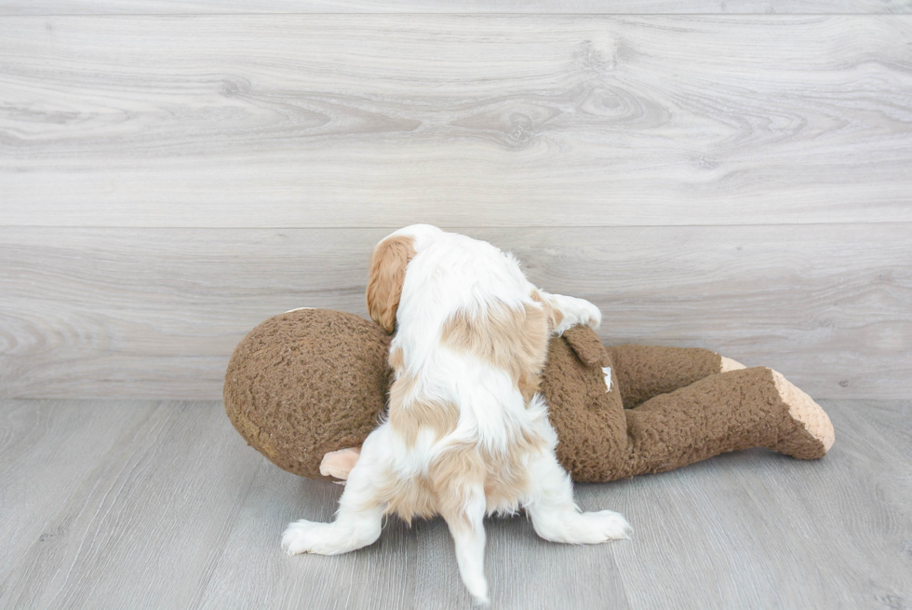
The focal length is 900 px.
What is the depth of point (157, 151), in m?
0.818
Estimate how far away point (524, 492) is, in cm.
64.8
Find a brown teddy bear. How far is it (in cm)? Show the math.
Pixel: (583, 392)
Opposite edges: (224, 387), (829, 420)
Size in the image = sqrt((829 - 224)^2 + (420 - 387)^2) = 606 px
Actual size ≈ 49.0 cm
Distance from the camera = focal length * actual size / size in the image = 900 * 49.0 / 606 = 72.8 cm
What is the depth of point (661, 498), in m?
0.723
